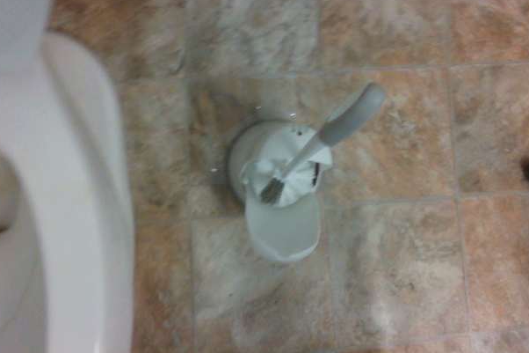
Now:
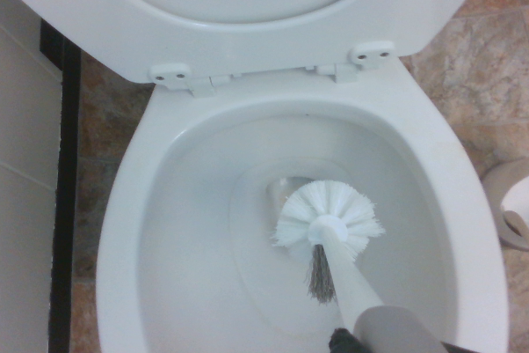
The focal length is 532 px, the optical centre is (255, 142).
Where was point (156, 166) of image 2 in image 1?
out of view
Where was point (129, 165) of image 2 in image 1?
out of view
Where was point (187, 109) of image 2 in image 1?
out of view
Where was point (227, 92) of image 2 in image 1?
out of view
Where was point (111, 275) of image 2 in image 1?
out of view
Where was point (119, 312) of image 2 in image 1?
out of view
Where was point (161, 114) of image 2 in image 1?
out of view
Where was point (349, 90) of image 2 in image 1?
out of view
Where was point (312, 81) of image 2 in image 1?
out of view
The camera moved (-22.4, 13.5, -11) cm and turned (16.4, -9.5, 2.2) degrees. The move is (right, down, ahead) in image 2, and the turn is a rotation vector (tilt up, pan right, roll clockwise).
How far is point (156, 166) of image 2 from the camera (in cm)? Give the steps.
Match in image 1: out of view, so can't triangulate
Depth ≈ 50.7 cm
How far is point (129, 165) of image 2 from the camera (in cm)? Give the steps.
Match in image 1: out of view, so can't triangulate
Depth ≈ 51.0 cm
